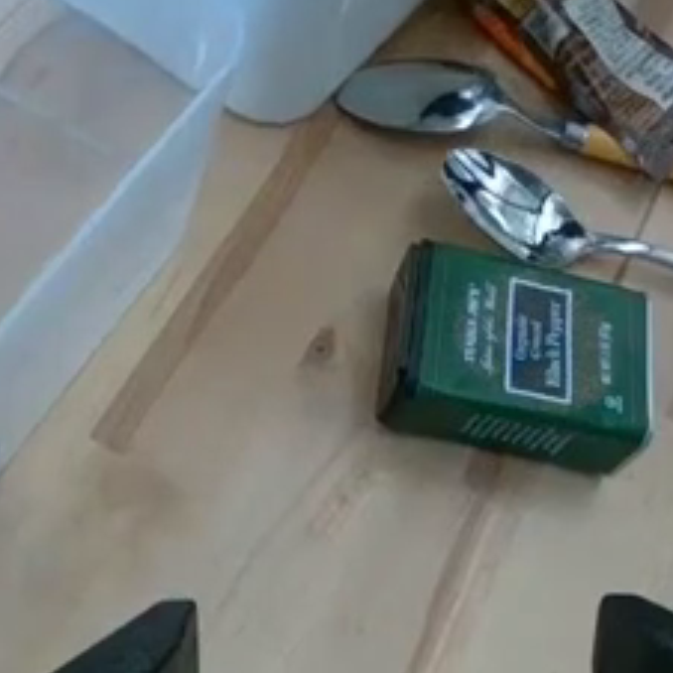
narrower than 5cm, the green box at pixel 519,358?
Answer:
nope
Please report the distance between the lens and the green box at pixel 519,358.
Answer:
30.0cm
